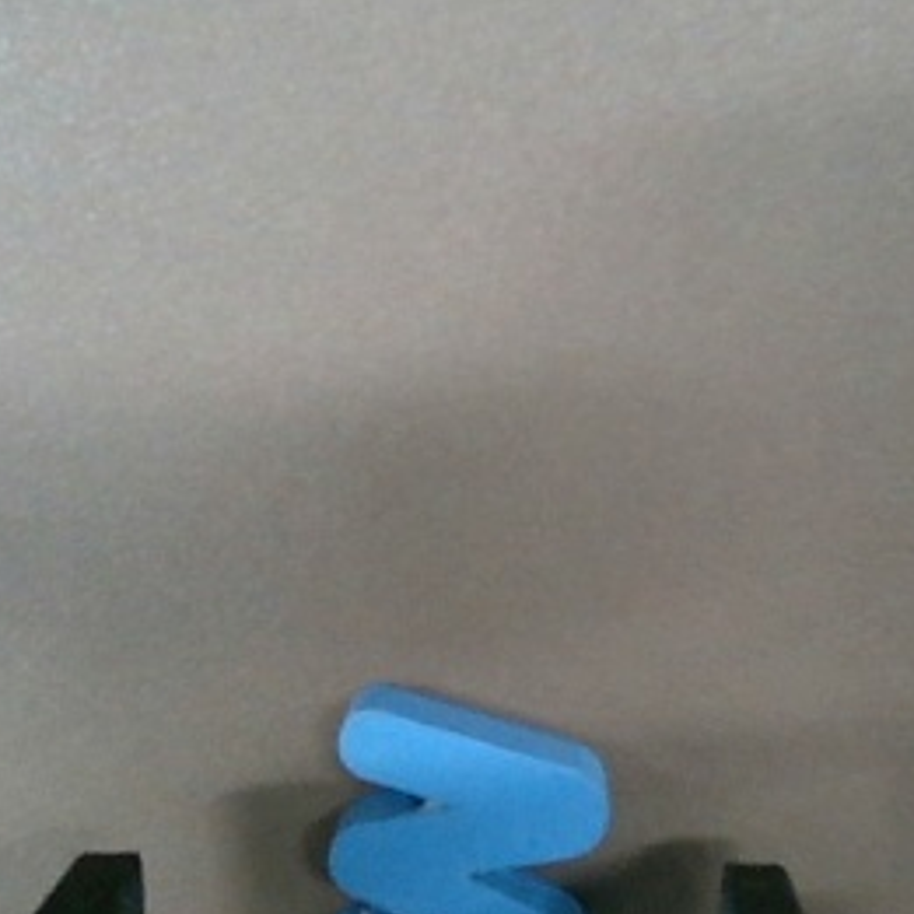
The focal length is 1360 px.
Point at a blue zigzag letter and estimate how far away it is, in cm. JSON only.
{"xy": [485, 800], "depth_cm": 15.5}
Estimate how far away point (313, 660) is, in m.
0.159
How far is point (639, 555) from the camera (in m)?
0.153
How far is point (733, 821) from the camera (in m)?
0.160
